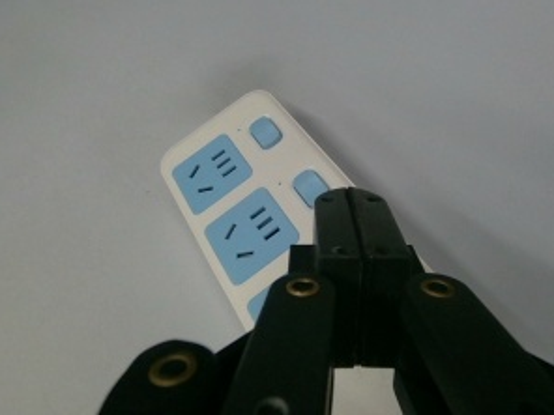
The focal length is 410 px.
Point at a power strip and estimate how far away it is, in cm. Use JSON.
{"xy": [247, 171], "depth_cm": 19.1}
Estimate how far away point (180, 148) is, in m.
0.211
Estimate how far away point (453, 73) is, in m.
0.217
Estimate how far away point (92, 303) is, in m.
0.217
